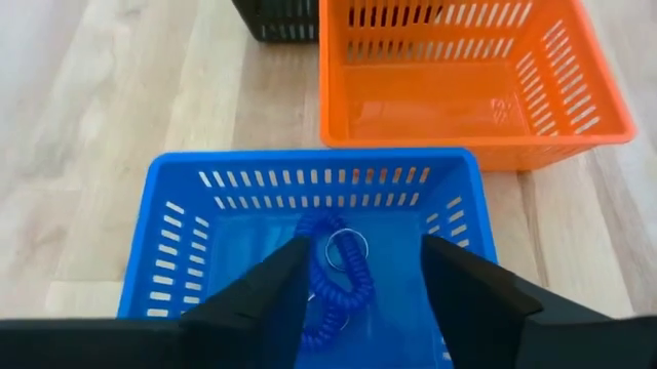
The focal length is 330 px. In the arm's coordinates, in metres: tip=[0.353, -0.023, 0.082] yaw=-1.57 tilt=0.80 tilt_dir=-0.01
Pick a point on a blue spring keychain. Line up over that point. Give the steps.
Blue spring keychain: at (334, 277)
Going straight down, the gripper lands at: (348, 287)
Offset right in the picture: about -0.008 m
Offset up in the picture: about 0.007 m
Picture right, in the arm's axes = (cos(yaw), sin(yaw)) = (cos(-1.57), sin(-1.57)) = (0.001, -1.000)
Picture up, in the arm's axes = (-sin(yaw), cos(yaw)) = (1.000, 0.001)
Move = offset right * picture right + offset up * picture up = -0.008 * (0.001, -1.000) + 0.007 * (1.000, 0.001) = (0.007, 0.008) m
New position = tip + move = (0.353, -0.023) + (0.007, 0.008) = (0.360, -0.015) m
Distance to move = sqrt(0.007^2 + 0.008^2) = 0.011 m
Lined up before moving (within 0.02 m)? 0.011 < 0.02, so yes
